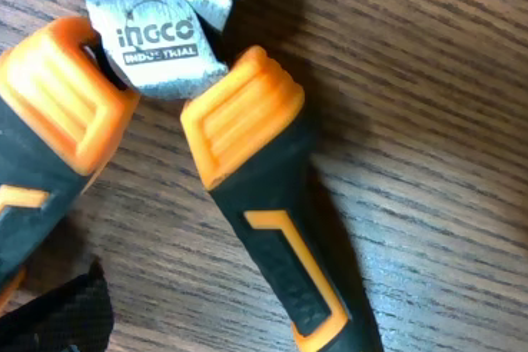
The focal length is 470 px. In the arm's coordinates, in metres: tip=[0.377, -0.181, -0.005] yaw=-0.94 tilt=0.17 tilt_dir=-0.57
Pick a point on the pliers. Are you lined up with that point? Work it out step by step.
Pliers: pixel (55, 95)
Where the gripper would land: (333, 301)
Gap right in the picture: about -0.041 m
Gap up in the picture: about 0.047 m
Picture right, in the arm's axes = (cos(yaw), sin(yaw)) = (cos(-0.94), sin(-0.94)) = (0.590, -0.808)
Picture up, in the arm's axes = (-sin(yaw), cos(yaw)) = (0.808, 0.590)
Move = gap right * picture right + gap up * picture up = -0.041 * (0.590, -0.808) + 0.047 * (0.808, 0.590) = (0.014, 0.061) m
New position = tip + move = (0.377, -0.181) + (0.014, 0.061) = (0.391, -0.120) m
Length of the move = sqrt(0.014^2 + 0.061^2) = 0.063 m
Lined up (within 0.02 m)? 0.063 >= 0.02, so no
